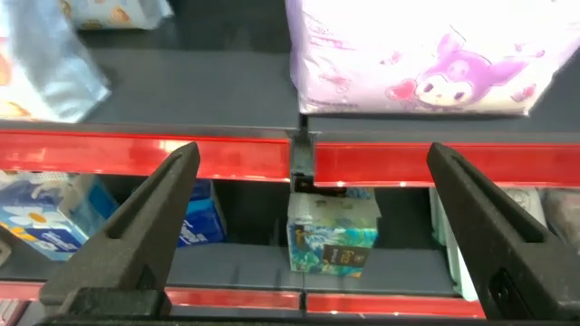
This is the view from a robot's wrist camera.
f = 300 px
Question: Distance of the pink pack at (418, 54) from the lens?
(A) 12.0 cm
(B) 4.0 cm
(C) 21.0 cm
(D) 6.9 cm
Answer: C

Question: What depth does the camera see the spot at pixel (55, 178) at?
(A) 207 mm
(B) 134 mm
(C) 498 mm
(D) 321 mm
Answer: C

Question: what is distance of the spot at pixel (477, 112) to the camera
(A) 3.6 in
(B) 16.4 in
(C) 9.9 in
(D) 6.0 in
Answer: C

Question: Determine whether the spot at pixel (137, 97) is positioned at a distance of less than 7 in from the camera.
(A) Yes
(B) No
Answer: B

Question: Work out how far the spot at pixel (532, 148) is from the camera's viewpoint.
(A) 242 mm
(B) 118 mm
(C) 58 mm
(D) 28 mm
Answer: A

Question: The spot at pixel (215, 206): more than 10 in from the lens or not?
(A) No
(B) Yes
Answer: B

